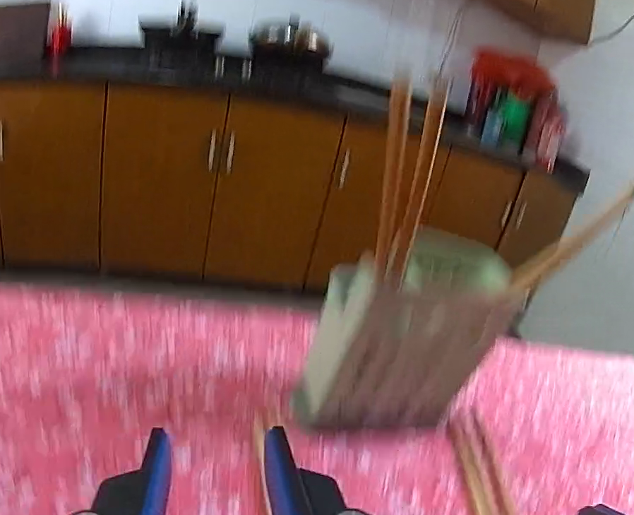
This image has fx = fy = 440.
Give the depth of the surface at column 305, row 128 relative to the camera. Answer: 1.39m
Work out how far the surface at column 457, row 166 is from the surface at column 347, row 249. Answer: 0.54m
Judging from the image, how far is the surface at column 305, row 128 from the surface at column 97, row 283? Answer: 0.92m
